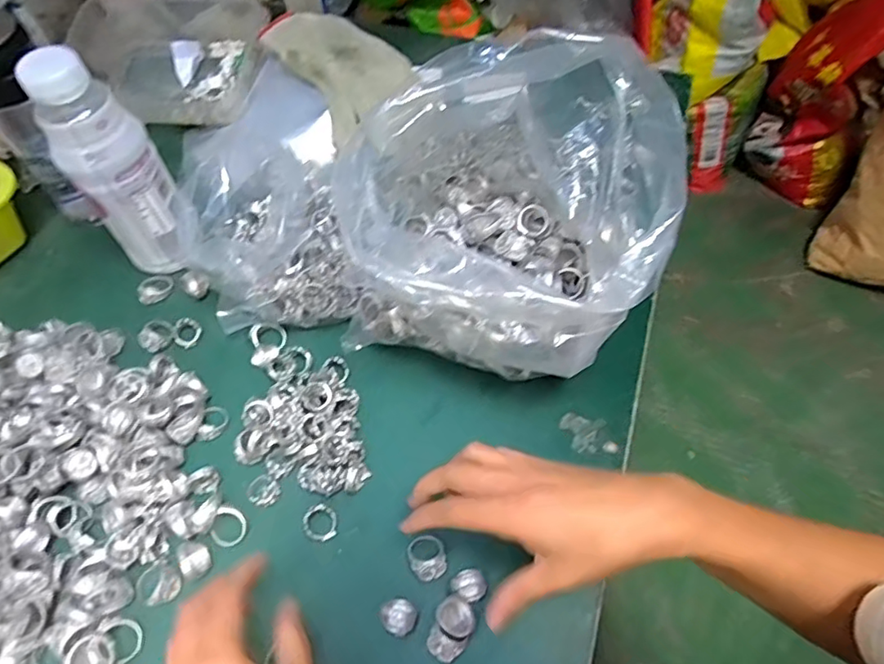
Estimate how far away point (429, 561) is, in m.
0.387
